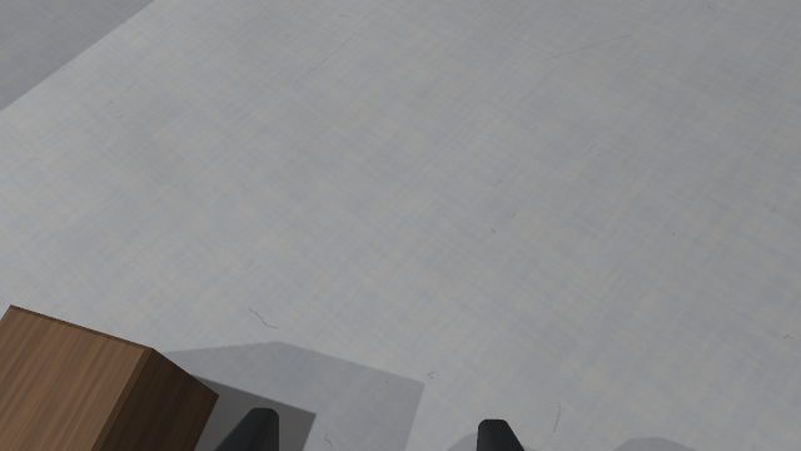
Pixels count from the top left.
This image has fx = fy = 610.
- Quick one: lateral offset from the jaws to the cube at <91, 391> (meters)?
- left 0.057 meters
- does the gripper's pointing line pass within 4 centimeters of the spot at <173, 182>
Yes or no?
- no
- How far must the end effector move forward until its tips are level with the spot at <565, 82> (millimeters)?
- approx. 90 millimeters
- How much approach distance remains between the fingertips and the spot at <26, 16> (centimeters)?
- approx. 14.9 centimeters
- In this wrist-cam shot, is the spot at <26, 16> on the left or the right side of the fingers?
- left
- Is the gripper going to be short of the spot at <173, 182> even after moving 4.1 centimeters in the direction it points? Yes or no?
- yes
